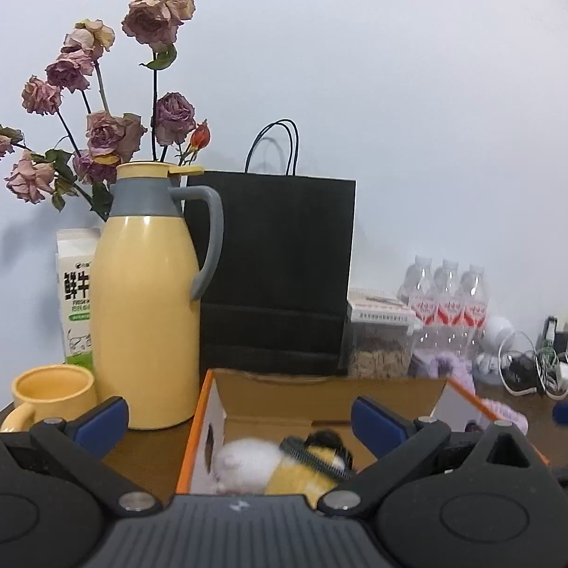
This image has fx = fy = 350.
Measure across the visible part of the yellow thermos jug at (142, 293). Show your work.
Real size ≈ 12.8 cm
Edge pixels: (90, 285), (199, 302)
Size in pixels = √((199 - 90)² + (302 - 285)²) = 110 px
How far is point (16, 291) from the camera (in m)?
0.66
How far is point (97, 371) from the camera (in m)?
0.39
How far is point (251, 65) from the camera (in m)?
0.53
